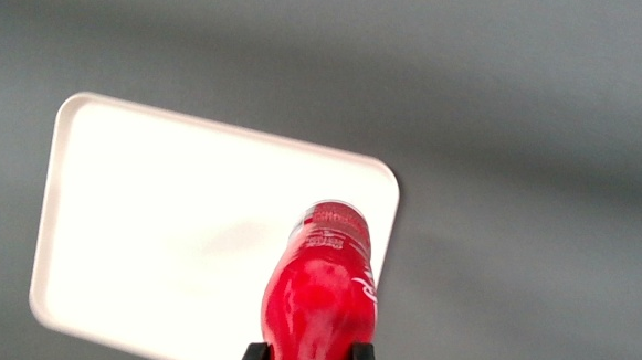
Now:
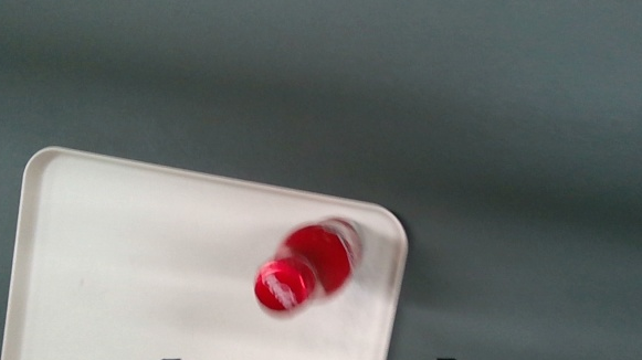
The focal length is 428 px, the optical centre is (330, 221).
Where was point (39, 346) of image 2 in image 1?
[65, 272]
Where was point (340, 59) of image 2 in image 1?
[350, 28]
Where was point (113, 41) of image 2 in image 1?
out of view
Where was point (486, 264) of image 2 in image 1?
[466, 216]
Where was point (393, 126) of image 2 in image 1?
[393, 91]
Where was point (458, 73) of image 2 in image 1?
[452, 47]
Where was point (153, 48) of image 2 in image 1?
[180, 7]
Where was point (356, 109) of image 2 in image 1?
[361, 74]
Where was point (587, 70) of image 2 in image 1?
[564, 51]
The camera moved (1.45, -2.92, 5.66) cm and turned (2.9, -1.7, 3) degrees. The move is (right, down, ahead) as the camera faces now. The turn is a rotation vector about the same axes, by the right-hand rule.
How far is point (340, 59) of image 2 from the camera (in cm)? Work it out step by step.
Same point in image 1: (350, 28)
Lens distortion: small
With the camera's turn undone = (350, 28) rotated by (-2.9, 1.7, -3) degrees = (353, 52)
Shift in x = 353 - 340 = 13 px
Pixels from centre = 353 - 330 = 23 px
Depth = (focal length × move right - pixels from centre × move ahead) / shift = (428 × 1.45 - 23 × 5.66) / 13 = (620.6 - 130.18) / 13 = 490.42 / 13 = 37.7 cm
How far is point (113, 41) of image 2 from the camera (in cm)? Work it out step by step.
Same point in image 1: out of view, so can't triangulate
Depth by eye ≈ 41.1 cm
